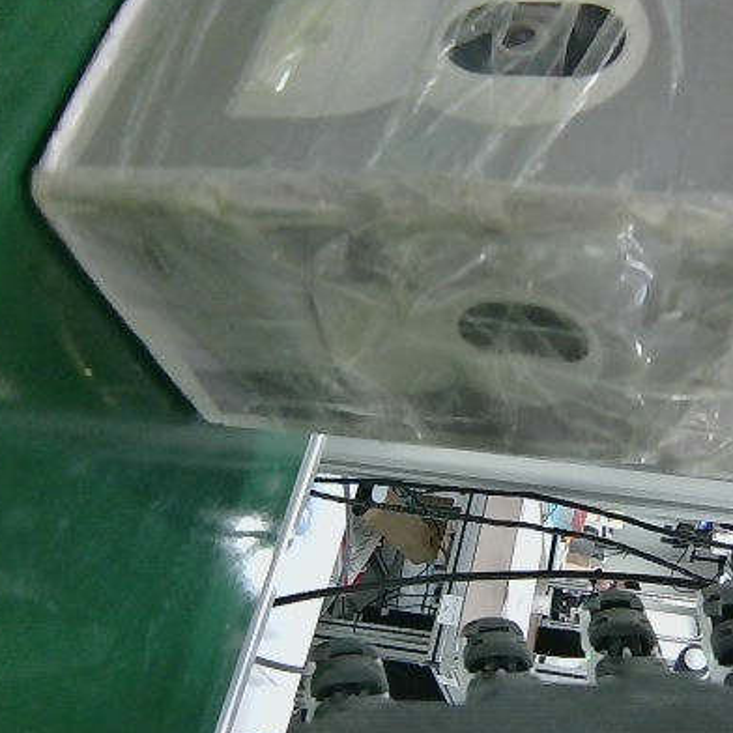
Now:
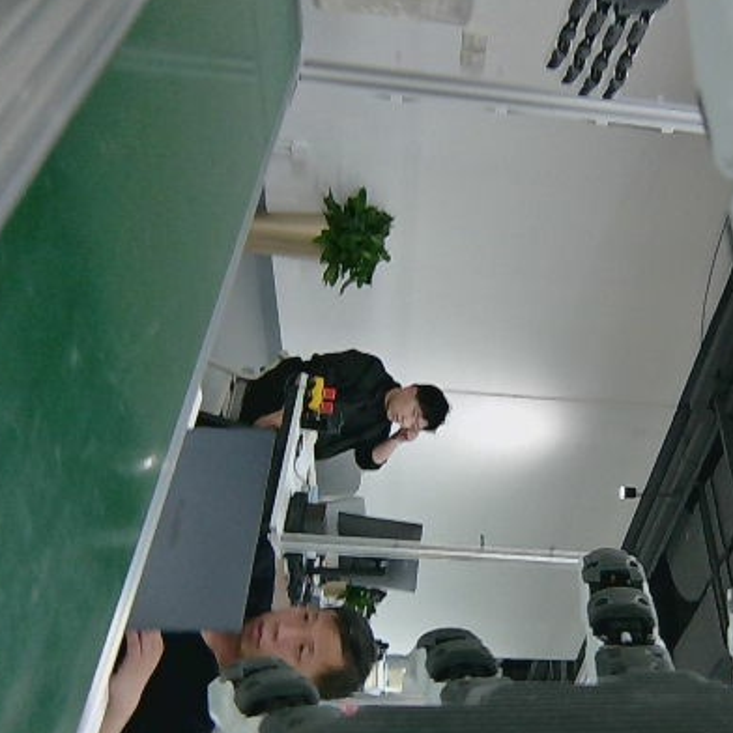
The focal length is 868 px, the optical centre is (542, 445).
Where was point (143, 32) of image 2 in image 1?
out of view
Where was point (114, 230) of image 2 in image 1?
out of view
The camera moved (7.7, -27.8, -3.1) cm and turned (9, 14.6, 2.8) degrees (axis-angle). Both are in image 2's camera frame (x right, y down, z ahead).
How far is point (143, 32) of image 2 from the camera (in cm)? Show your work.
Match in image 1: out of view, so can't triangulate
Depth ≈ 49.3 cm
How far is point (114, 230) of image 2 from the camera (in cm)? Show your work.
Match in image 1: out of view, so can't triangulate
Depth ≈ 46.6 cm
